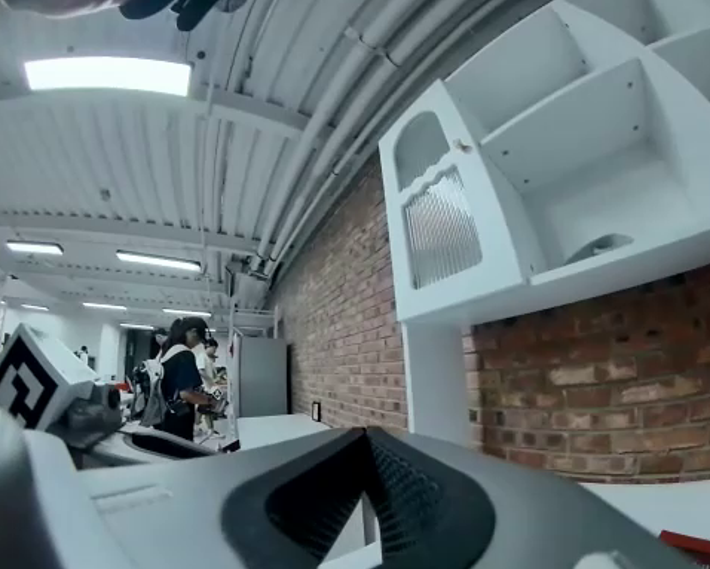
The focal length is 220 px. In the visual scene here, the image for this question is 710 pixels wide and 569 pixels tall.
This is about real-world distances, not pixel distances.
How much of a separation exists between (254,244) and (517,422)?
3.096 m

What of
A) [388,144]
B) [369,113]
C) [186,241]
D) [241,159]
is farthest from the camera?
[186,241]

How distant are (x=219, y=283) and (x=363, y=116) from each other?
147.07 inches

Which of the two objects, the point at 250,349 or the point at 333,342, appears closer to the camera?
the point at 333,342

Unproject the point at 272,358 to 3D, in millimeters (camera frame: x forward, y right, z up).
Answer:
(2133, -841, -733)

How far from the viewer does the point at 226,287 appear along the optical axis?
11.962 ft

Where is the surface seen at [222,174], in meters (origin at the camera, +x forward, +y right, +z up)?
(1.866, -1.218, 1.033)

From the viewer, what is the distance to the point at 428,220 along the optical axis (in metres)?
0.500

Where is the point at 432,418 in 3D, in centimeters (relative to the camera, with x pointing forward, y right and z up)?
(46.0, 18.5, -31.6)

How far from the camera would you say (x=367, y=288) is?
3.977 feet

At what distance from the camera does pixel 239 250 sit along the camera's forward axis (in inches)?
108.05

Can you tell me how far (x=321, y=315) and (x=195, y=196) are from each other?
1.848m

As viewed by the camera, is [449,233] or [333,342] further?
[333,342]

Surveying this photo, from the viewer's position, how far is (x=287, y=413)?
201.5 centimetres

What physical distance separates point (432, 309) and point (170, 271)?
447.5 centimetres

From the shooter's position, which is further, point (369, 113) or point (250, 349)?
point (250, 349)

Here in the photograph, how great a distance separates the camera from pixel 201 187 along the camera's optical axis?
195.1cm

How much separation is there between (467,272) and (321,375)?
4.754ft

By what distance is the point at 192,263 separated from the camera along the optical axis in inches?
103.16

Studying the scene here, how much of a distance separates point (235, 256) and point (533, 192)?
11.533 feet

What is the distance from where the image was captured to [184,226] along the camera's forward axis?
2.450 metres

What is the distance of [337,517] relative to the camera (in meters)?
0.066

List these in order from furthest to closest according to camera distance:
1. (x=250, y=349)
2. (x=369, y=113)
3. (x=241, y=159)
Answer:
(x=250, y=349) → (x=241, y=159) → (x=369, y=113)
